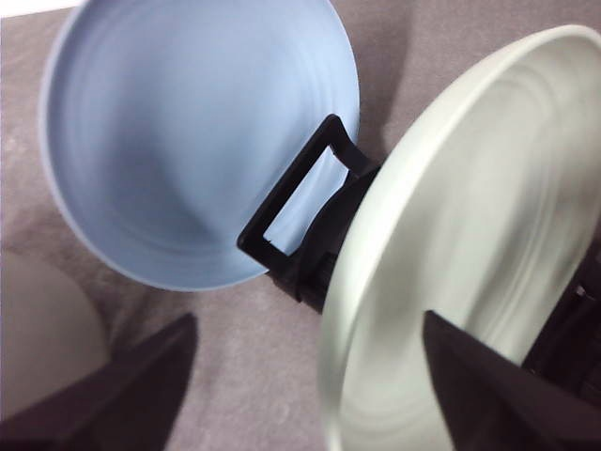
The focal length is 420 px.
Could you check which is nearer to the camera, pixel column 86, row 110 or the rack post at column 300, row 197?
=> pixel column 86, row 110
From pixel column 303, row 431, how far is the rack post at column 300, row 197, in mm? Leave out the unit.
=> 156
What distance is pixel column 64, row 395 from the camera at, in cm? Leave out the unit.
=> 8.0
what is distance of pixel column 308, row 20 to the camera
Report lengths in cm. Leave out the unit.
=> 26.3
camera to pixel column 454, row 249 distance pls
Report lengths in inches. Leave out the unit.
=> 7.3
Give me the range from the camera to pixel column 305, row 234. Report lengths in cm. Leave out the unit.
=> 30.3
